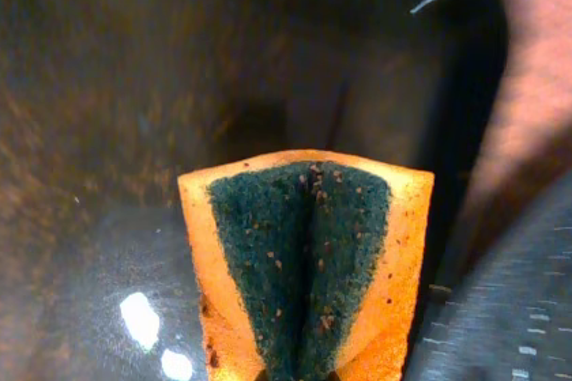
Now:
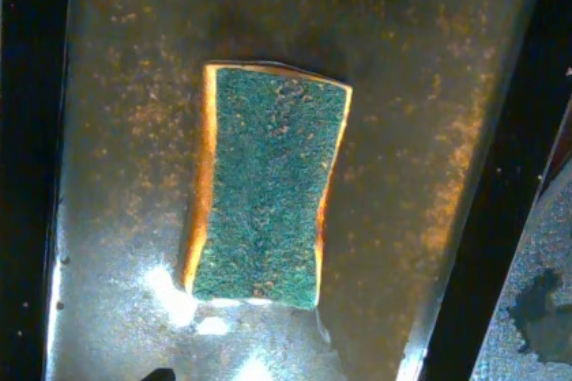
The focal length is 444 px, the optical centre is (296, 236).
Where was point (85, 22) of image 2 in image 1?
out of view
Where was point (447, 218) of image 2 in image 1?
hidden
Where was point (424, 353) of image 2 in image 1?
out of view
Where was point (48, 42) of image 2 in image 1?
out of view
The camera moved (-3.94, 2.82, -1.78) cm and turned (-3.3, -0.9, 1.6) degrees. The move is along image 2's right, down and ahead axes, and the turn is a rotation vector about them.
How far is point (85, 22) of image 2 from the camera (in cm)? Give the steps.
Match in image 1: out of view, so can't triangulate
Depth by eye ≈ 16.1 cm
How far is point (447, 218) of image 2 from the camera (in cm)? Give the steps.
Match in image 1: hidden, so can't triangulate
Depth by eye ≈ 20.0 cm
